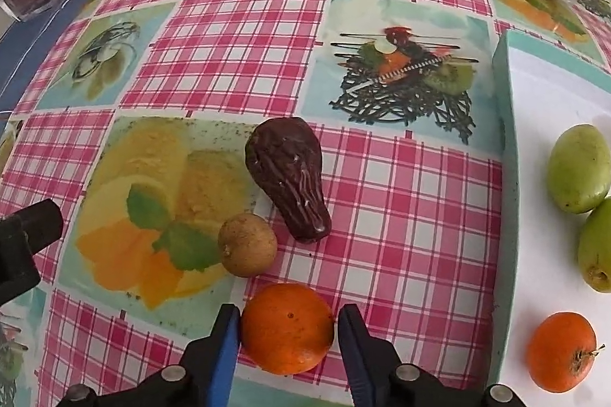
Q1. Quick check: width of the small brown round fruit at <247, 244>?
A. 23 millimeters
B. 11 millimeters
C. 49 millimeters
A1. A

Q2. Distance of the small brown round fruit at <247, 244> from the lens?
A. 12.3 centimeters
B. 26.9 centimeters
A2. A

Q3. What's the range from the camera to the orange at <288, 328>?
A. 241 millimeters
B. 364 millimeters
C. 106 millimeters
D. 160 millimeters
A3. C

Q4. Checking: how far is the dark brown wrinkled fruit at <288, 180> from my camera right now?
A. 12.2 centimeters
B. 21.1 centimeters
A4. A

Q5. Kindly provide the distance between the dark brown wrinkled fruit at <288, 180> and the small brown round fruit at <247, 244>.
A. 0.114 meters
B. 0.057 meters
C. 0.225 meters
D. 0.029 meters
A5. D

